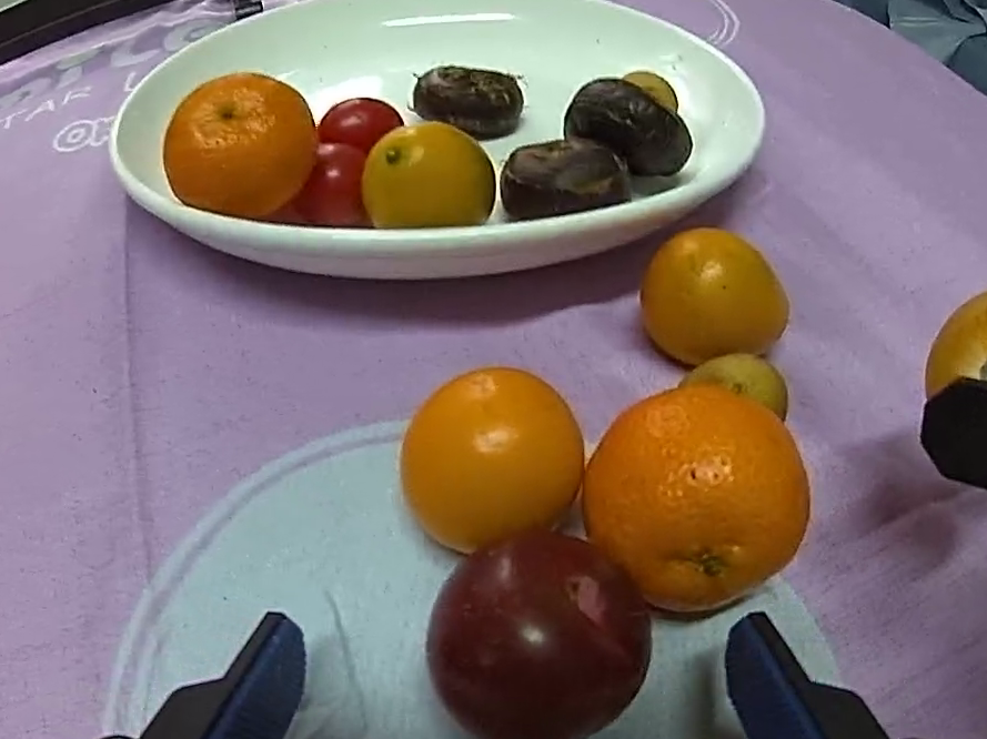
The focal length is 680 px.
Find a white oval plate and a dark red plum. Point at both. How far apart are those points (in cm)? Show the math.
White oval plate: pixel (690, 68), depth ~ 27.3 cm
Dark red plum: pixel (536, 641), depth ~ 10.2 cm
Gap across the image ~ 21.6 cm
Depth gap = 27.3 - 10.2 = 17.1 cm
Straight-line distance = sqrt(gap across the image**2 + depth gap**2) = sqrt(21.6**2 + 17.1**2) = 27.5 cm
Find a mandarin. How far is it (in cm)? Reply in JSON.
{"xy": [239, 145], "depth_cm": 15.7}
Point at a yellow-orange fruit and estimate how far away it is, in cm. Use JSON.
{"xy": [714, 293], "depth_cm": 16.2}
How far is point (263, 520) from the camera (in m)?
0.150
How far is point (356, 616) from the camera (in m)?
0.138
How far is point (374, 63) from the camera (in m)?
0.294
